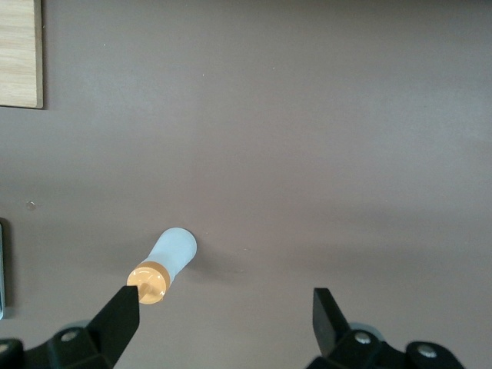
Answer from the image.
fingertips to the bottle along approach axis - 29.1 cm
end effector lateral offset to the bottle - left: 9.9 cm
